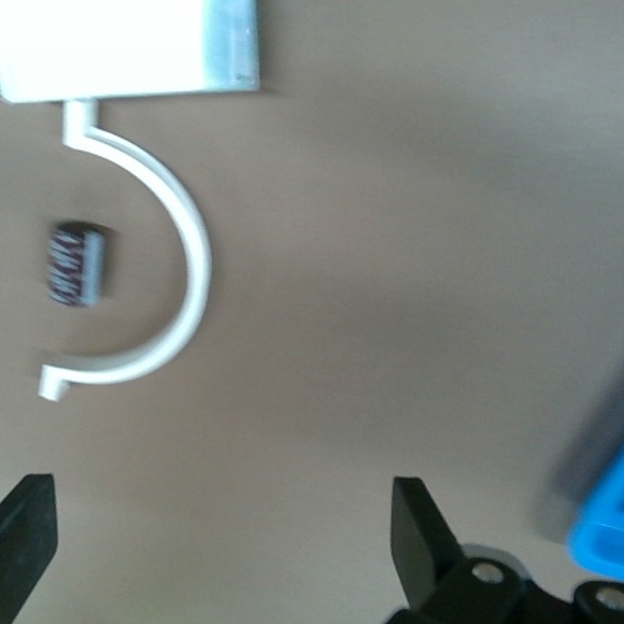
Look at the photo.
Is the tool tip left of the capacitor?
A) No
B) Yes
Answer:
A) No
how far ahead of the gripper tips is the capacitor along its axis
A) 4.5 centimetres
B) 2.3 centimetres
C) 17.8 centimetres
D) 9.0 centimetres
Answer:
C) 17.8 centimetres
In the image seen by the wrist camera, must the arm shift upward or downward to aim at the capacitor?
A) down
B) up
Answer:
B) up
